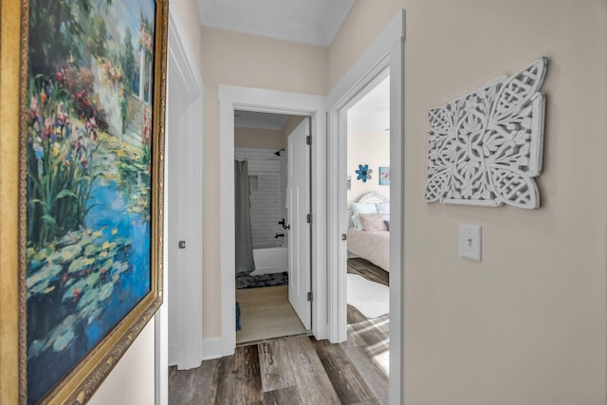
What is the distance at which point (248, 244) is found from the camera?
4039 mm

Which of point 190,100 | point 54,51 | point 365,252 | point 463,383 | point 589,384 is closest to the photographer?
point 54,51

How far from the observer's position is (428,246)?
1121 millimetres

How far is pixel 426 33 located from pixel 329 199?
4.33 ft

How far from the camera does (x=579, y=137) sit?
635mm

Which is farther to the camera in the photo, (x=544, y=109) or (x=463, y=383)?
(x=463, y=383)

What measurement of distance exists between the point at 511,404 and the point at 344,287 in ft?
4.77

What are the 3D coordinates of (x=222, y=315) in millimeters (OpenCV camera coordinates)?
(-632, 880, 2047)

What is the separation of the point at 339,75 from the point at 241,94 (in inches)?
30.9

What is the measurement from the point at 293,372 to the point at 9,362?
6.02 feet

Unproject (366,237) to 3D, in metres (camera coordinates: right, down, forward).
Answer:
(1.07, 0.59, 4.45)

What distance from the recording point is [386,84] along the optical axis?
10.4 ft

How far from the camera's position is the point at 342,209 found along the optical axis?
219 centimetres

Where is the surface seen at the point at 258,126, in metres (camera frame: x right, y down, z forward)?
(-0.82, -1.38, 4.79)

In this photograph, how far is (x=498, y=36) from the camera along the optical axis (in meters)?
0.83

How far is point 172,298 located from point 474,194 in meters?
1.96

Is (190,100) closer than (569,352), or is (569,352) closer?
(569,352)

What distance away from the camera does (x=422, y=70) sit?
1.14 metres

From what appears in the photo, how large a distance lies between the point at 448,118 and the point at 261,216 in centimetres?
431

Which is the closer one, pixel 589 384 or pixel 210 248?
pixel 589 384

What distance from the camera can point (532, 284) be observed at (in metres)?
0.74

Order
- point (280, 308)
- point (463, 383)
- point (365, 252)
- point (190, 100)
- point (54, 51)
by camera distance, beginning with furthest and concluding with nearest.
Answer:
point (365, 252)
point (280, 308)
point (190, 100)
point (463, 383)
point (54, 51)

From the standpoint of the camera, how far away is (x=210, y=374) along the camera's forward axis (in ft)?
6.05
